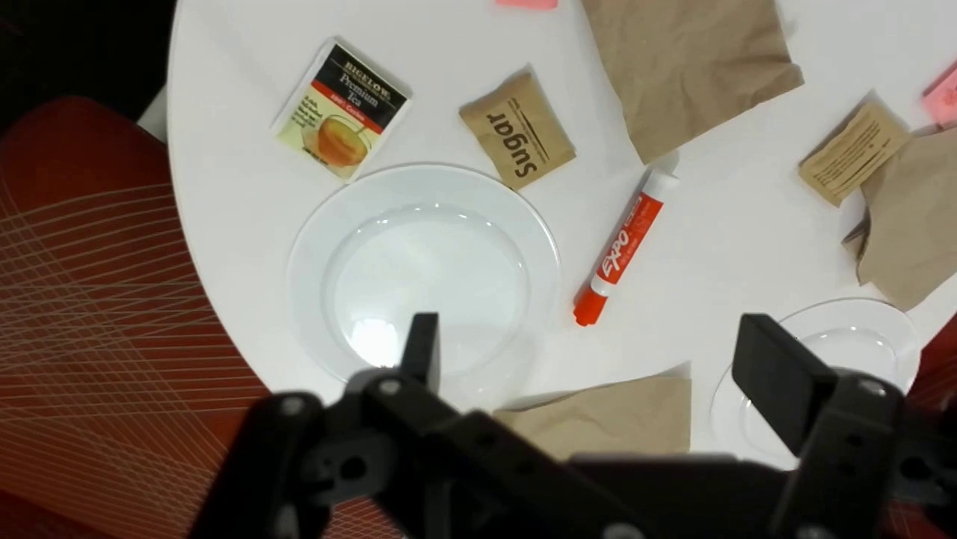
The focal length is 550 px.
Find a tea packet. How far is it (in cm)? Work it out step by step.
Position in the image: (342, 110)
Edges: (309, 155), (371, 66)
Size in pixels = √((371 - 309)² + (155 - 66)²) = 108 px
Actual size ≈ 6.2 cm
Depth = focal length × actual size / size in pixels = 550 × 6.2 / 108 = 31.6 cm
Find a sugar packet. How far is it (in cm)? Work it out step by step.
Position in the image: (517, 129)
Edges: (494, 89), (544, 176)
Size in pixels = √((544 - 494)² + (176 - 89)²) = 100 px
Actual size ≈ 6.2 cm
Depth = focal length × actual size / size in pixels = 550 × 6.2 / 100 = 34.1 cm
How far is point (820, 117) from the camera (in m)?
0.364
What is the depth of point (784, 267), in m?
0.413
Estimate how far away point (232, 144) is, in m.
0.313
